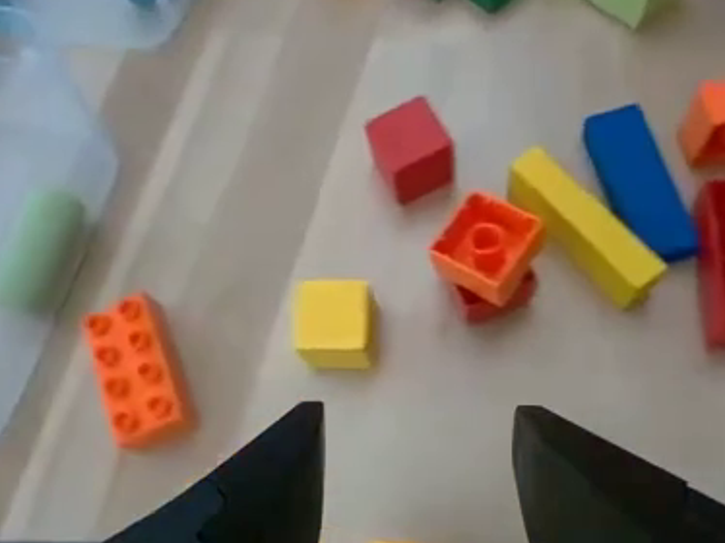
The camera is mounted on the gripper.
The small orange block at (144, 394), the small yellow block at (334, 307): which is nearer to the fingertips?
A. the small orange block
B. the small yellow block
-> B
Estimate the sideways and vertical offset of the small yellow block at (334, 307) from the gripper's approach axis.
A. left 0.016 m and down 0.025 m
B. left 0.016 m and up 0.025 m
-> A
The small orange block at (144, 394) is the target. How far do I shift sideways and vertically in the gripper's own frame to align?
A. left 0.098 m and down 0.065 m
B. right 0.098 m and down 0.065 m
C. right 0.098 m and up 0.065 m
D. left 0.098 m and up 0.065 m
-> A
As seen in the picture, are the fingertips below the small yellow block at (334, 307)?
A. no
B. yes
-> B
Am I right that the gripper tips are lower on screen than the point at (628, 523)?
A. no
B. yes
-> A
